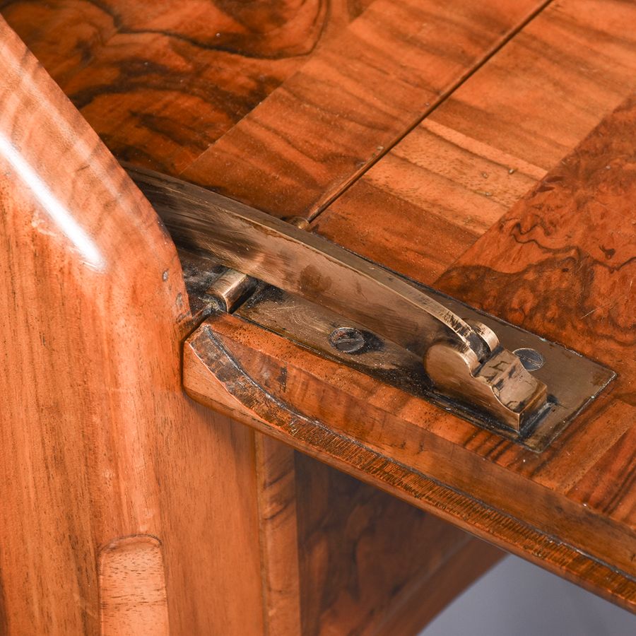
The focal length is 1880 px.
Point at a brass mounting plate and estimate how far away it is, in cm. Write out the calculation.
Position in the image: (410, 372)
Edges: (237, 309), (593, 397)
Size in pixels = sqrt((593 - 237)^2 + (397 - 309)^2) = 367 px
Actual size ≈ 8.8 cm
Depth = focal length * actual size / size in pixels = 1880 * 8.8 / 367 = 45.1 cm
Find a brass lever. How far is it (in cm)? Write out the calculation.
Position in the image: (352, 294)
Edges: (131, 172), (547, 407)
Size in pixels = sqrt((547 - 131)^2 + (407 - 172)^2) = 478 px
Actual size ≈ 11.5 cm
Depth = focal length * actual size / size in pixels = 1880 * 11.5 / 478 = 45.2 cm
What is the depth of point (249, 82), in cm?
52.8
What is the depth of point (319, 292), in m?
0.46
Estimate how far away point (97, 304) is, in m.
0.45
